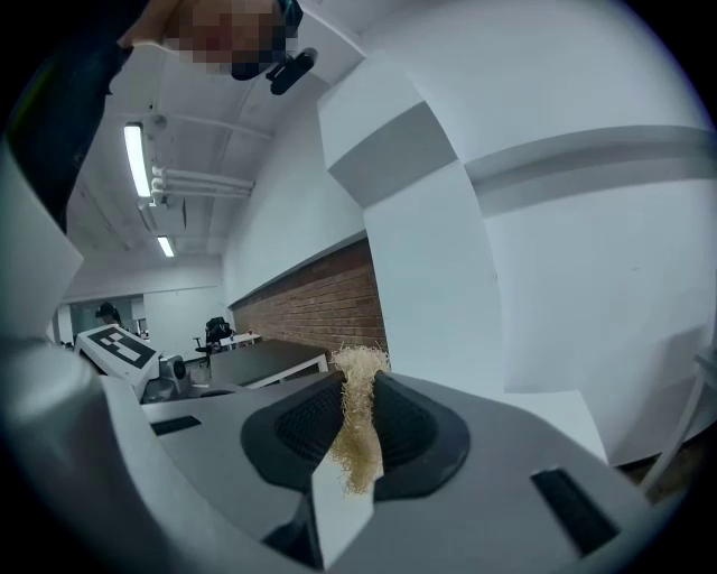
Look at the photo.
1. Depth reading at the surface at (468, 184)? No need to be exact.
about 43 centimeters
2. Work out how far the surface at (295, 363) is from the camera's viewpoint. No need to be exact.
about 104 centimeters
3. farther from camera: the surface at (443, 224) or the surface at (324, 332)?
the surface at (324, 332)
4. Depth difference? the surface at (269, 173) vs. the surface at (466, 313). No need to be exact.
about 103 centimeters
